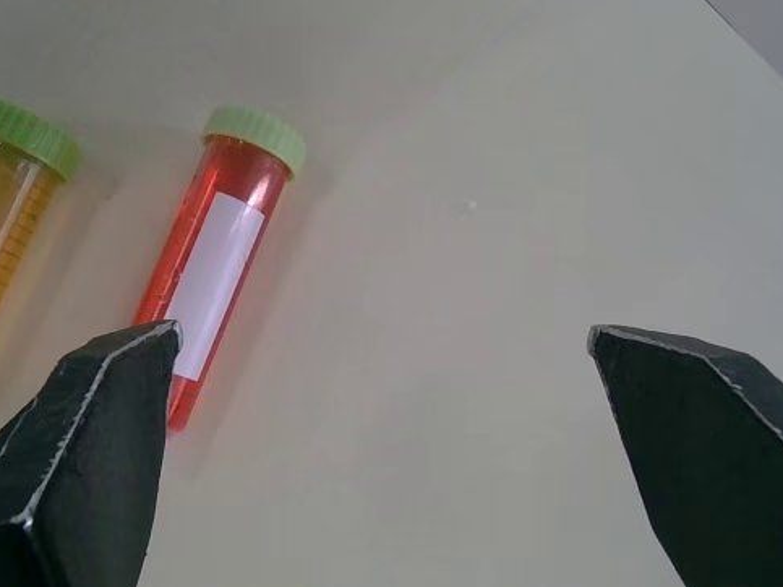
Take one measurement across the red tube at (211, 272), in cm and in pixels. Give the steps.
True size ~ 2.7 cm
Edges: (162, 251), (241, 286)
Size in the image = sqrt((241 - 162)**2 + (286 - 251)**2) = 86 px
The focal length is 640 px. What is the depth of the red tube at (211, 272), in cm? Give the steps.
Depth = focal length * true size / size in the image = 640 * 2.7 / 86 = 20.1 cm
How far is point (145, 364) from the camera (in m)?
0.086
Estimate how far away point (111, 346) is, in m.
0.081
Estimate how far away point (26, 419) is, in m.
0.066
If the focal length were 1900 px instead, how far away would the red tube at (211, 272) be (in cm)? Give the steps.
Depth = focal length * true size / size in the image = 1900 * 2.7 / 86 = 59.7 cm
